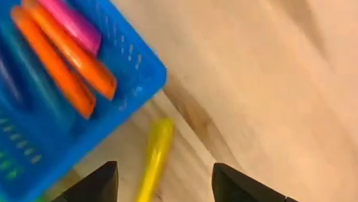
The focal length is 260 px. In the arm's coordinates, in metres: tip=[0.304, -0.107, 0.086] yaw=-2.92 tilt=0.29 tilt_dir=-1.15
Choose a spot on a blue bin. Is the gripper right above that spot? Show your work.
Blue bin: pixel (9, 137)
Going straight down, the gripper lands at: (168, 151)
Error right in the picture ~ -0.106 m
Error up in the picture ~ 0.012 m
Picture right, in the arm's axes = (cos(yaw), sin(yaw)) = (cos(-2.92), sin(-2.92)) = (-0.976, -0.220)
Picture up, in the arm's axes = (-sin(yaw), cos(yaw)) = (0.220, -0.976)
Move = error right * picture right + error up * picture up = -0.106 * (-0.976, -0.220) + 0.012 * (0.220, -0.976) = (0.106, 0.012) m
Goal = tip + move = (0.304, -0.107) + (0.106, 0.012) = (0.410, -0.095) m
Distance to move = sqrt(0.106**2 + 0.012**2) = 0.107 m
Lined up (within 0.02 m)? 0.107 >= 0.02, so no
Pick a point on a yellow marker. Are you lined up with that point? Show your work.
Yellow marker: pixel (152, 173)
Going straight down, the gripper lands at: (168, 151)
Error right in the picture ~ -0.011 m
Error up in the picture ~ -0.016 m
Picture right, in the arm's axes = (cos(yaw), sin(yaw)) = (cos(-2.92), sin(-2.92)) = (-0.976, -0.220)
Picture up, in the arm's axes = (-sin(yaw), cos(yaw)) = (0.220, -0.976)
Move = error right * picture right + error up * picture up = -0.011 * (-0.976, -0.220) + (-0.016) * (0.220, -0.976) = (0.007, 0.018) m
Goal = tip + move = (0.304, -0.107) + (0.007, 0.018) = (0.311, -0.089) m
Distance to move = sqrt(0.007**2 + 0.018**2) = 0.019 m
Lined up (within 0.02 m)? 0.019 < 0.02, so yes
